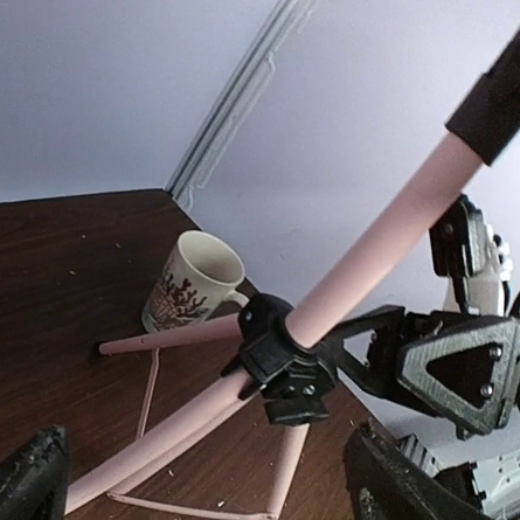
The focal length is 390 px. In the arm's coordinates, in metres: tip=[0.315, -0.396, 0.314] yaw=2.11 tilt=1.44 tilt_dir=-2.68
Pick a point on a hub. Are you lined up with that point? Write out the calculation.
Hub: pixel (286, 356)
Where the gripper would land, going straight down: below the image
Offset right in the image: about 0.047 m
Offset up in the image: about 0.064 m
Image right, in the arm's axes = (cos(yaw), sin(yaw)) = (cos(2.11), sin(2.11)) = (-0.513, 0.858)
Image up, in the arm's axes = (-sin(yaw), cos(yaw)) = (-0.858, -0.513)
Move = offset right * image right + offset up * image up = 0.047 * (-0.513, 0.858) + 0.064 * (-0.858, -0.513) = (-0.079, 0.007) m
Target = tip + move = (0.315, -0.396) + (-0.079, 0.007) = (0.236, -0.389) m
Length of the move = sqrt((-0.079)^2 + 0.007^2) = 0.079 m
Lined up (within 0.02 m)? 0.079 >= 0.02, so no
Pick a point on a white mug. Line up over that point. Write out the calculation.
White mug: pixel (193, 284)
Where the gripper would land, going straight down: below the image
Offset right in the image: about 0.074 m
Offset up in the image: about 0.305 m
Image right, in the arm's axes = (cos(yaw), sin(yaw)) = (cos(2.11), sin(2.11)) = (-0.513, 0.858)
Image up, in the arm's axes = (-sin(yaw), cos(yaw)) = (-0.858, -0.513)
Move = offset right * image right + offset up * image up = 0.074 * (-0.513, 0.858) + 0.305 * (-0.858, -0.513) = (-0.300, -0.093) m
Target = tip + move = (0.315, -0.396) + (-0.300, -0.093) = (0.015, -0.489) m
Length of the move = sqrt((-0.300)^2 + (-0.093)^2) = 0.314 m
Lined up to begin with (within 0.02 m)? 0.314 >= 0.02, so no
